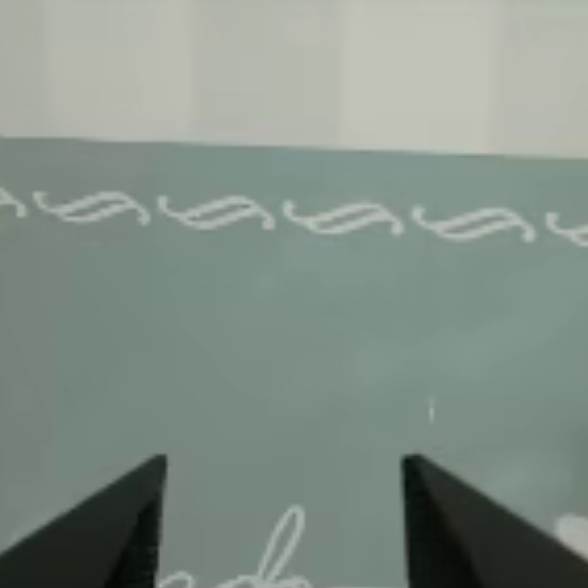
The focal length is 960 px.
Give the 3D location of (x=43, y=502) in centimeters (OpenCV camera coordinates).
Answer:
(-8.2, 6.8, 31.1)

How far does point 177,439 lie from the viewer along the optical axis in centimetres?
30.1

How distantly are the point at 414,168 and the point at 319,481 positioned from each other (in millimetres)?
102

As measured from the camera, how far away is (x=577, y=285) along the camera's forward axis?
28.0cm

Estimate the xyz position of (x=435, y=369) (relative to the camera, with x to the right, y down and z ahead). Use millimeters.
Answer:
(43, 23, 288)

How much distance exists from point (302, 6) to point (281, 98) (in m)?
0.03

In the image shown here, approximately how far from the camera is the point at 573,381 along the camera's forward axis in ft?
0.94

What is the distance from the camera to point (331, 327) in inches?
11.29

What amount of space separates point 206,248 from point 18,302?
0.06 m

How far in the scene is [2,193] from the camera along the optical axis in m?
0.28

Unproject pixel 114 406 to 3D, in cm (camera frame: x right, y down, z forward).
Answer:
(-5.6, 3.6, 30.0)

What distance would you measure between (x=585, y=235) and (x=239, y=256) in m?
0.10

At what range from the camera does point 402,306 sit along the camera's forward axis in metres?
0.28

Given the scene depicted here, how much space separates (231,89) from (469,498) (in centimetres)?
14.6

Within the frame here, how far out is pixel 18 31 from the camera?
10.74 inches

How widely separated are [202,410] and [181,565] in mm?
55

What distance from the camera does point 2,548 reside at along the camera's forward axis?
1.037ft

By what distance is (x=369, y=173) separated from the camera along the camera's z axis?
0.28 meters
